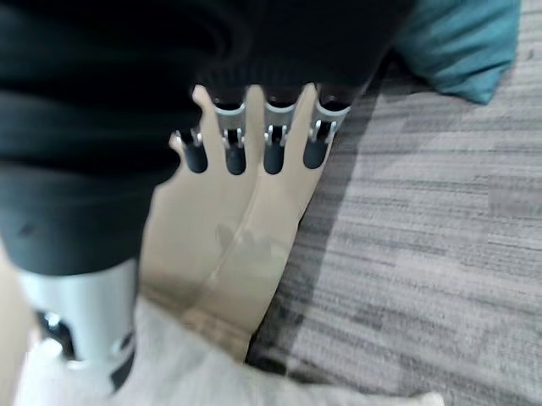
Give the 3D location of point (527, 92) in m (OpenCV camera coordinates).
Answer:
(0.459, -0.211, 0.449)

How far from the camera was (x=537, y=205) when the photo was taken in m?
0.367

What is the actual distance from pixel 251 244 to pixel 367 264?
0.708ft

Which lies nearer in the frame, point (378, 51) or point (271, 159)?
point (378, 51)

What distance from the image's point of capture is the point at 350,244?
464 mm

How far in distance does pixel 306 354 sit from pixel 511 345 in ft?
0.823

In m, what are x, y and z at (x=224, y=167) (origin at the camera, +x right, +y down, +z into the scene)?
(-0.035, -0.052, 0.281)

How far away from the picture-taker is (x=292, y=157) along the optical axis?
0.385 metres

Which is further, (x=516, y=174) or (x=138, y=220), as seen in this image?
(x=516, y=174)

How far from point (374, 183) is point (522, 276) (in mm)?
244

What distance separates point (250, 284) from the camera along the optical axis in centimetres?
33.8

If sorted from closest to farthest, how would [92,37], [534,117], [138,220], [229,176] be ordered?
[92,37] < [138,220] < [229,176] < [534,117]

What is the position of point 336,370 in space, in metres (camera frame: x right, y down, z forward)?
(0.110, 0.218, 0.379)

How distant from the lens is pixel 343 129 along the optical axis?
2.001 ft

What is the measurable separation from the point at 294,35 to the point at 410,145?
533 millimetres

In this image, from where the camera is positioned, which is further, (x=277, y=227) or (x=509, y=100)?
(x=509, y=100)

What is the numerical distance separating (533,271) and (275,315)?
1.169 feet

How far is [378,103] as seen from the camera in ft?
1.967

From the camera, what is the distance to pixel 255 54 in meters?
0.065

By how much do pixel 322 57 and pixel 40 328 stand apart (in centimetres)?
9.4

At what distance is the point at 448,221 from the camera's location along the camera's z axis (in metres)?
0.412

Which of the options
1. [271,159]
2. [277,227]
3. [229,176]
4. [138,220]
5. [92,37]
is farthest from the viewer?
[277,227]

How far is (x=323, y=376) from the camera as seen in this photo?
0.381m
